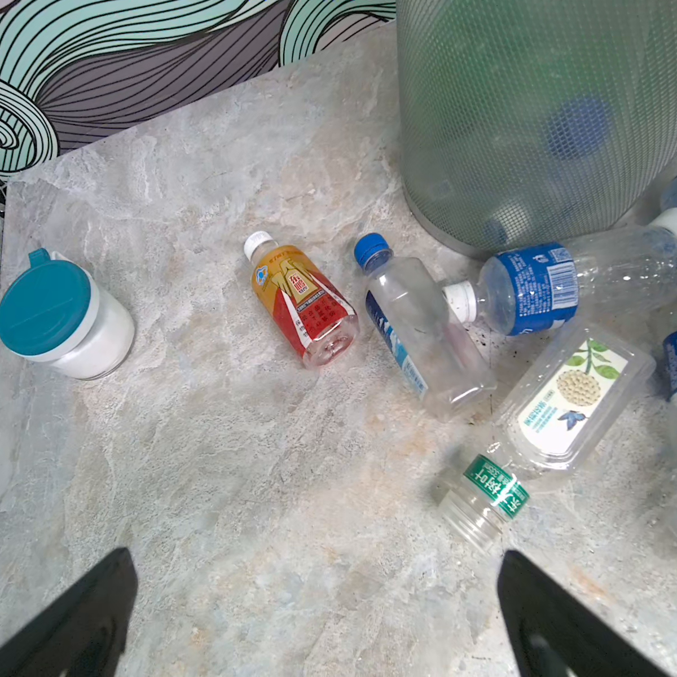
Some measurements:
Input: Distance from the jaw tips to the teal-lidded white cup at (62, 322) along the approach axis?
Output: 233 mm
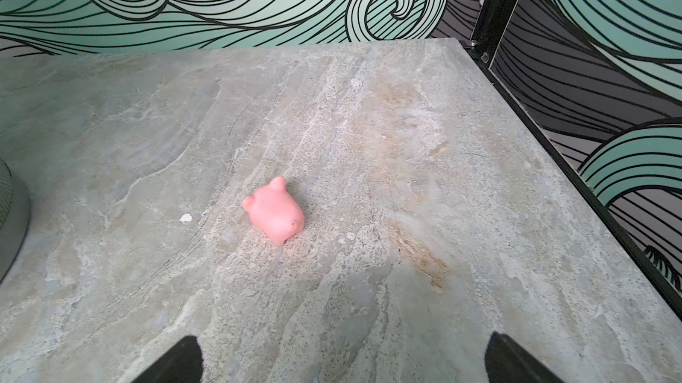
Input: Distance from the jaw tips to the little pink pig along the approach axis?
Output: 102 mm
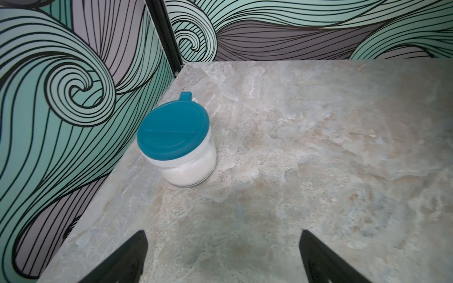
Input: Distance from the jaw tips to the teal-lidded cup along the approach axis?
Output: 89 mm
